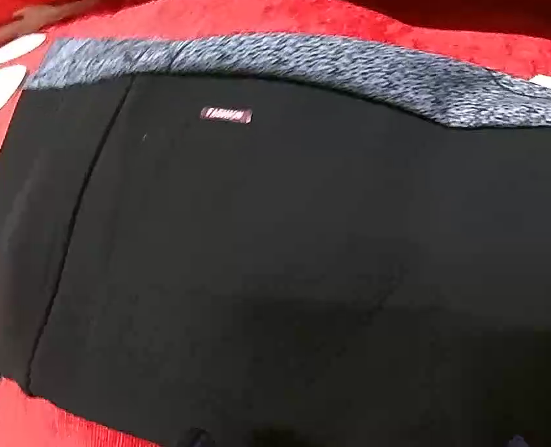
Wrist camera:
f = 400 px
Input: is the point at (x=385, y=398) closer than 5.7 cm to the camera
(Y/N)
Output: N
Input: From the camera's viewpoint, is the point at (x=375, y=433) closer in than the point at (x=458, y=164)? (Y/N)
Output: Y
Input: Depth of the point at (x=420, y=371) from the viewer?
Output: 13 cm
Input: i need the depth for the point at (x=128, y=238)
Output: 16 cm
